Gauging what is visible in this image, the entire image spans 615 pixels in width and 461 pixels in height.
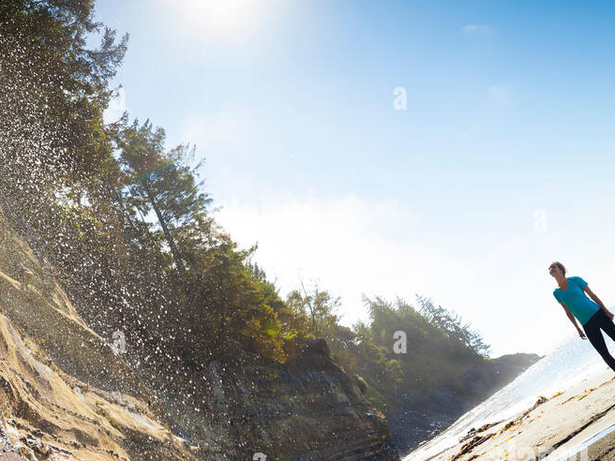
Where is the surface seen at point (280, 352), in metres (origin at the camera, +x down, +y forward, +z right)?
(5.52, 21.54, -1.32)

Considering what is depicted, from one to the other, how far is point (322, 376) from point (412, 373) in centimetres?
4297

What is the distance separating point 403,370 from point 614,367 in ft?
184

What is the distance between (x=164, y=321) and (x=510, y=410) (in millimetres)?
16268

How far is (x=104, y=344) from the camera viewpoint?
12951mm

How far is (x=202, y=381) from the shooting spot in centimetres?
1835

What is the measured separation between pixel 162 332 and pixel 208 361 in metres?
2.23

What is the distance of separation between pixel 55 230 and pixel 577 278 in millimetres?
16121

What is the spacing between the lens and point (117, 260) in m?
19.5

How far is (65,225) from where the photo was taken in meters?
17.1

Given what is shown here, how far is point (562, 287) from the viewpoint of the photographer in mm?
7426

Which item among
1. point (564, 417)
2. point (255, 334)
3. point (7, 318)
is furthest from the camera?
point (255, 334)

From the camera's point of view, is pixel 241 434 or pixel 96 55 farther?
pixel 96 55

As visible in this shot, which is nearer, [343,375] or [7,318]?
[7,318]

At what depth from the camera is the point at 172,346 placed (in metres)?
19.1

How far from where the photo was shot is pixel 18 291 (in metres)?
10.8

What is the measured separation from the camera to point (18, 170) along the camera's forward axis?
16627mm

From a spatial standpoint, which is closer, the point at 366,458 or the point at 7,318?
the point at 7,318

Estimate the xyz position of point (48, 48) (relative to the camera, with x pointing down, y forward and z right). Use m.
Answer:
(-6.60, 17.56, -9.55)

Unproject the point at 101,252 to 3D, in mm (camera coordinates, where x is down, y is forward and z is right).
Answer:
(906, 18590, -8196)

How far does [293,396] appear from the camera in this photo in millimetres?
21450

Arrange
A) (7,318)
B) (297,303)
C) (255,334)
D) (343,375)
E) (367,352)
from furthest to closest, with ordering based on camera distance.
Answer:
(367,352), (297,303), (343,375), (255,334), (7,318)

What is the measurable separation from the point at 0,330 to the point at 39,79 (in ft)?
41.3
